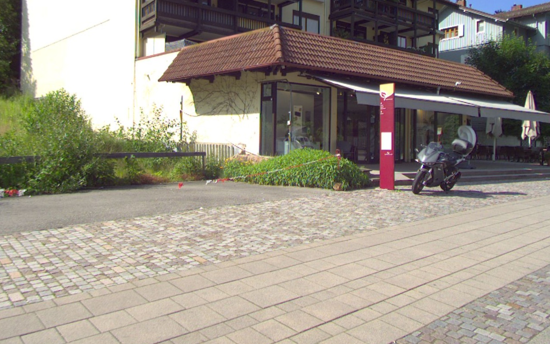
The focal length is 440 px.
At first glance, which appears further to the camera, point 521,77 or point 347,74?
point 521,77

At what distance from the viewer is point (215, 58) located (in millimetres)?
15254

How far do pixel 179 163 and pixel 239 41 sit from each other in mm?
4593

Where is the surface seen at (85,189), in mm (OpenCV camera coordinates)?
(-4766, 437, 10835)

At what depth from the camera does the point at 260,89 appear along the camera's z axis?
14979mm

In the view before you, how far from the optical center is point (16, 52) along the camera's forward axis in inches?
1265

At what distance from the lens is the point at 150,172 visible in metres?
14.6

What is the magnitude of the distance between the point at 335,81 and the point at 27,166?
8.67m

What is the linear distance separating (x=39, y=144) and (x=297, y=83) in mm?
8532

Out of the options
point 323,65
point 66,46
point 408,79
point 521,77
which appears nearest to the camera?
point 323,65

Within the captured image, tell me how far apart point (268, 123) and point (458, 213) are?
876cm

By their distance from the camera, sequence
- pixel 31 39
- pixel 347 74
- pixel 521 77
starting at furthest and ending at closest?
1. pixel 521 77
2. pixel 31 39
3. pixel 347 74

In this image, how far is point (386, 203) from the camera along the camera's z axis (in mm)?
9118

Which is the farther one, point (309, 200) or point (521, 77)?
point (521, 77)

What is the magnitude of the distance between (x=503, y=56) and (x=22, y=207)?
36.0m

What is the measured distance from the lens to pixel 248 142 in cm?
1543

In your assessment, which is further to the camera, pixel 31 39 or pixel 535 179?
pixel 31 39

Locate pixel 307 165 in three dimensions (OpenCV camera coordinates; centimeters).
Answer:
(80, -16, 1134)

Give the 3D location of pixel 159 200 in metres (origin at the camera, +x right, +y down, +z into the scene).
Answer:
(-2.32, 0.55, 8.77)

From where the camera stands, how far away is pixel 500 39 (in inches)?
1402

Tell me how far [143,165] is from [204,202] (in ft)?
24.5

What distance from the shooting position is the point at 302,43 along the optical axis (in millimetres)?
14152

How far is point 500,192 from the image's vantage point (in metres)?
11.7
